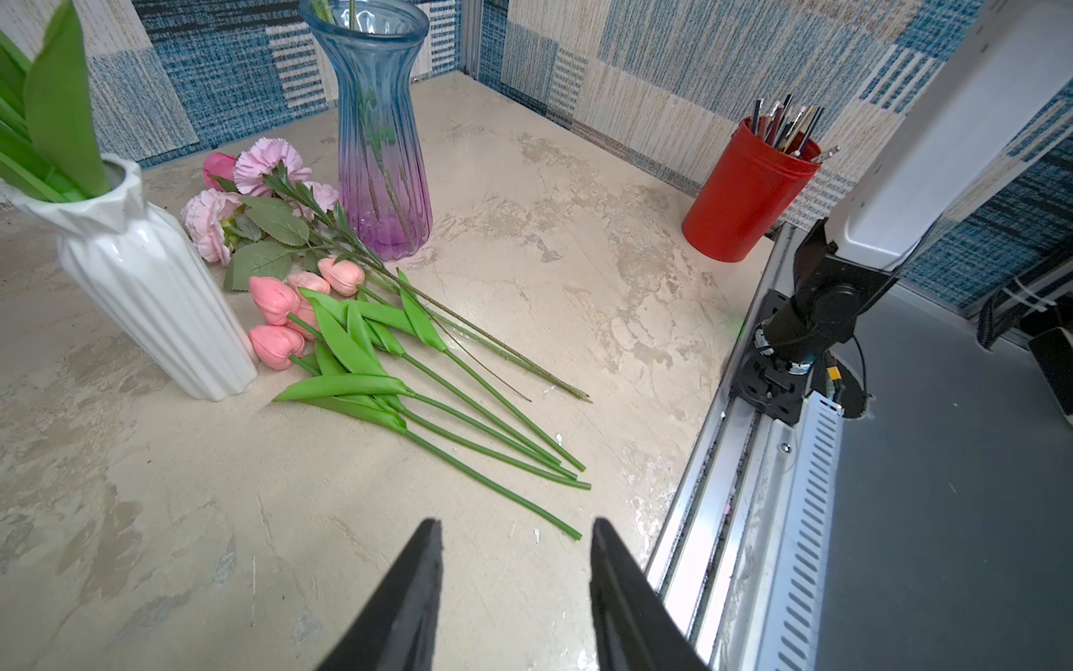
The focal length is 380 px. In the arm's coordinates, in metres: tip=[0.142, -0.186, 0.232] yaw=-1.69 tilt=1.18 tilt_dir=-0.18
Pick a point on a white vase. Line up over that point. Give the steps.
White vase: pixel (128, 255)
Where the gripper would land: (473, 619)
Offset right in the picture ~ -0.214 m
Offset up in the picture ~ 0.144 m
Picture right, in the arm's axes = (cos(yaw), sin(yaw)) = (cos(-1.69), sin(-1.69)) = (-0.119, -0.993)
Picture up, in the arm's axes = (-sin(yaw), cos(yaw)) = (0.993, -0.119)
Move = offset right * picture right + offset up * picture up = -0.214 * (-0.119, -0.993) + 0.144 * (0.993, -0.119) = (0.168, 0.195) m
New position = tip + move = (0.142, -0.186) + (0.168, 0.195) = (0.310, 0.009) m
Length of the move = sqrt(0.168**2 + 0.195**2) = 0.257 m
Lined up before the move (within 0.02 m)? 0.257 >= 0.02, so no
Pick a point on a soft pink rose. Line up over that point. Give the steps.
Soft pink rose: pixel (270, 150)
Where the gripper would land: (473, 619)
Offset right in the picture ~ -0.239 m
Offset up in the picture ~ 0.352 m
Picture right, in the arm's axes = (cos(yaw), sin(yaw)) = (cos(-1.69), sin(-1.69)) = (-0.119, -0.993)
Picture up, in the arm's axes = (-sin(yaw), cos(yaw)) = (0.993, -0.119)
Move = offset right * picture right + offset up * picture up = -0.239 * (-0.119, -0.993) + 0.352 * (0.993, -0.119) = (0.378, 0.195) m
New position = tip + move = (0.142, -0.186) + (0.378, 0.195) = (0.520, 0.009) m
Length of the move = sqrt(0.378**2 + 0.195**2) = 0.425 m
Lined up before the move (within 0.02 m)? 0.425 >= 0.02, so no
